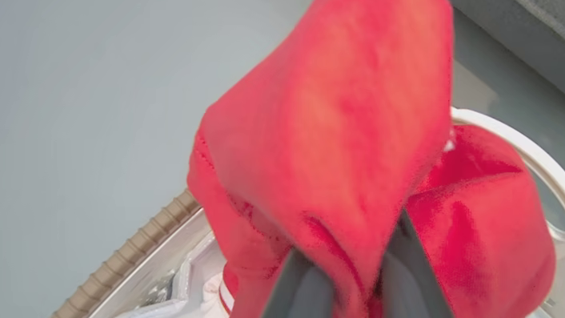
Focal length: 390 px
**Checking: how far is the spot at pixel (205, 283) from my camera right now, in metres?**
Around 0.228 metres.

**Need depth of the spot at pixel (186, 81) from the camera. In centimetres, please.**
It's roughly 38.6 centimetres from the lens.

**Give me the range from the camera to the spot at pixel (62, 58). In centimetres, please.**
38.6 centimetres.

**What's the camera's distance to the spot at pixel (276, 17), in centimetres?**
That's 41.4 centimetres.

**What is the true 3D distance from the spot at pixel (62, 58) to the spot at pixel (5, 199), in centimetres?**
Estimated: 13.2 centimetres.

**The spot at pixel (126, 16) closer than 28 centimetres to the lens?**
No.

